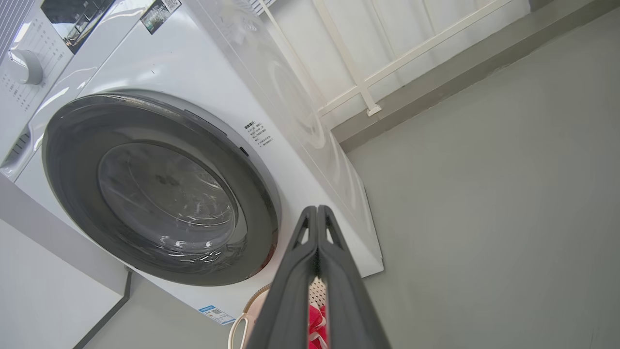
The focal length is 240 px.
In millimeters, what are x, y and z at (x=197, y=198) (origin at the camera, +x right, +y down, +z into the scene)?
(-251, 59, 545)

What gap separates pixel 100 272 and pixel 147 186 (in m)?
1.362

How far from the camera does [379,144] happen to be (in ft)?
3.632

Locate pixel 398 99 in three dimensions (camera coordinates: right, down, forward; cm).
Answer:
(46.0, -37.3, 119.4)

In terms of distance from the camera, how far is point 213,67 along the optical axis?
357mm

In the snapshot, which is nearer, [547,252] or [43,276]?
[547,252]

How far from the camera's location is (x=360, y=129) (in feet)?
3.795

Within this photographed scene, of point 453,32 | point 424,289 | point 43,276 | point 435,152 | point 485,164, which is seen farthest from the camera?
point 43,276

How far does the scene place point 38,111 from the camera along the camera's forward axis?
1.368ft

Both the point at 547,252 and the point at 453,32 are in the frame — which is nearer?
the point at 547,252

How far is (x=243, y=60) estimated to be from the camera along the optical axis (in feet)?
1.352

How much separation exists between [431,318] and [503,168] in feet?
1.402

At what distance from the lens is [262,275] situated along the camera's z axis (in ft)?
1.998

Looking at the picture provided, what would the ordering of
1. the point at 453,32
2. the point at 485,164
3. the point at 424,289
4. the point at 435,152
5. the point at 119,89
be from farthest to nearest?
the point at 453,32, the point at 435,152, the point at 485,164, the point at 424,289, the point at 119,89

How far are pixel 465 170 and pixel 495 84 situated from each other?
507mm

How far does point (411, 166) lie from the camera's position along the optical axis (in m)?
0.848

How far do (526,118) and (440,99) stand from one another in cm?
44.9

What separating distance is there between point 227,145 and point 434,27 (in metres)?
1.180

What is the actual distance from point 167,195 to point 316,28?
99.3cm

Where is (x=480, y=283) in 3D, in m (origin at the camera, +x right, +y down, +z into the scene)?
(0.334, 0.212, 0.448)

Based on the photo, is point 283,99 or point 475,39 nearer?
point 283,99

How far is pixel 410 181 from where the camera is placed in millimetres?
791

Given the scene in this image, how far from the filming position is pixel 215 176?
0.432 meters
